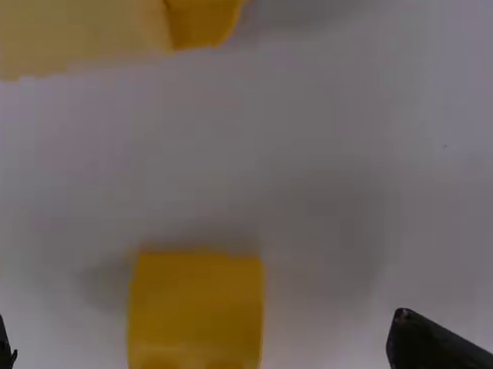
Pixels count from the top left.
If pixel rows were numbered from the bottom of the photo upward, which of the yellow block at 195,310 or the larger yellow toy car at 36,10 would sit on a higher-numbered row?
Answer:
the larger yellow toy car
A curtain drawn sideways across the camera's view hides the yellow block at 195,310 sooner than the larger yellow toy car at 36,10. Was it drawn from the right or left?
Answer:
right
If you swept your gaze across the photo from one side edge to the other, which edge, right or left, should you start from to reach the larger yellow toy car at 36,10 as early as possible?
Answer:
left
